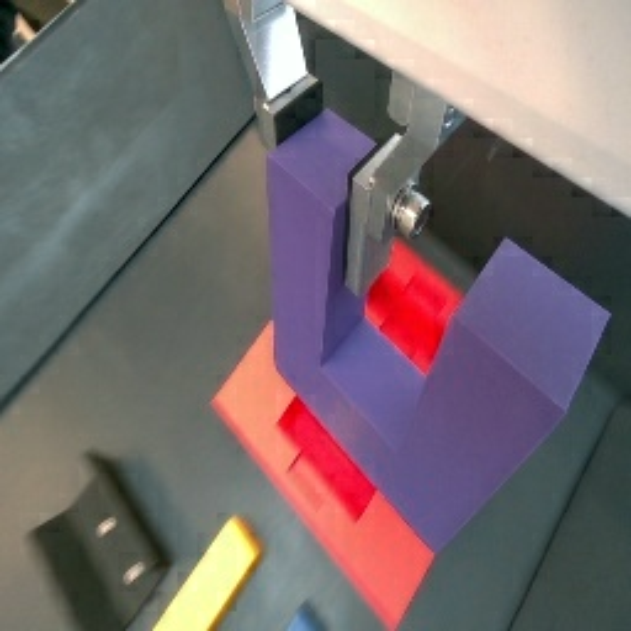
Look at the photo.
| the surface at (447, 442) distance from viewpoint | 124 millimeters. |
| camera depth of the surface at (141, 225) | 522 millimeters. |
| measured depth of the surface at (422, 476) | 143 millimeters. |
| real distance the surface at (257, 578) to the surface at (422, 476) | 307 millimeters. |
